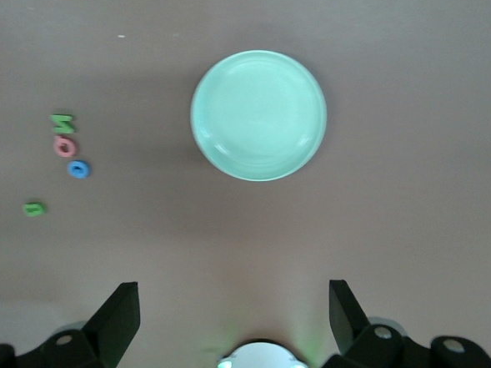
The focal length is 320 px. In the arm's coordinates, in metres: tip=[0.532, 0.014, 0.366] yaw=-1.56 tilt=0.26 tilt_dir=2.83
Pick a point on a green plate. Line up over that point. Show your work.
Green plate: at (258, 115)
Spot straight below the gripper: (264, 124)
Gap right in the image ≈ -0.009 m
Gap up in the image ≈ 0.014 m
Image right, in the arm's axes = (cos(yaw), sin(yaw)) = (cos(-1.56), sin(-1.56)) = (0.011, -1.000)
Image up, in the arm's axes = (-sin(yaw), cos(yaw)) = (1.000, 0.011)
Move = gap right × image right + gap up × image up = -0.009 × (0.011, -1.000) + 0.014 × (1.000, 0.011) = (0.014, 0.009) m
New position = tip + move = (0.532, 0.014) + (0.014, 0.009) = (0.546, 0.023) m
Length of the move = √(0.014² + 0.009²) = 0.017 m
Already lined up (within 0.02 m)? 0.017 < 0.02, so yes
